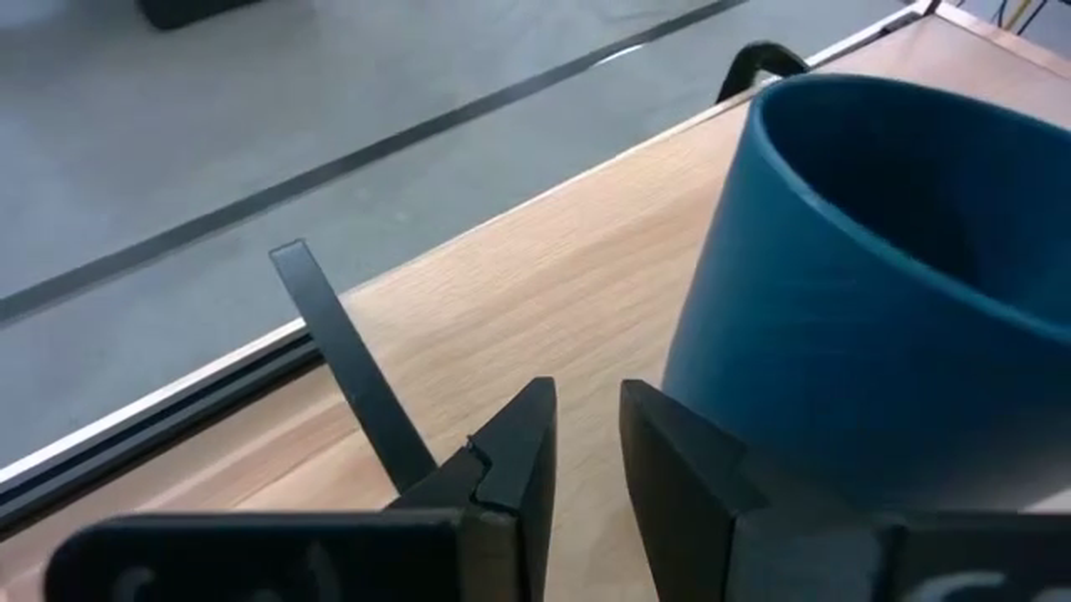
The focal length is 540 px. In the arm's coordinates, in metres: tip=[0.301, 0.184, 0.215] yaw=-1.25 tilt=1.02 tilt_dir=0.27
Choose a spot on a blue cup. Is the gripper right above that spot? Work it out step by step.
Blue cup: at (872, 350)
Going straight down, the gripper lands at: (559, 500)
Offset right in the picture ≈ 0.027 m
Offset up in the picture ≈ -0.016 m (as if seen from straight overhead; perspective puts the point's pixel above the landing spot)
Picture right, in the arm's axes = (cos(yaw), sin(yaw)) = (cos(-1.25), sin(-1.25)) = (0.315, -0.949)
Picture up, in the arm's axes = (-sin(yaw), cos(yaw)) = (0.949, 0.315)
Move = offset right × picture right + offset up × picture up = 0.027 × (0.315, -0.949) + (-0.016) × (0.949, 0.315) = (-0.007, -0.031) m
New position = tip + move = (0.301, 0.184) + (-0.007, -0.031) = (0.294, 0.153) m
Length of the move = √((-0.007)² + (-0.031)²) = 0.032 m
Lined up (within 0.02 m)? 0.032 ≥ 0.02, so no
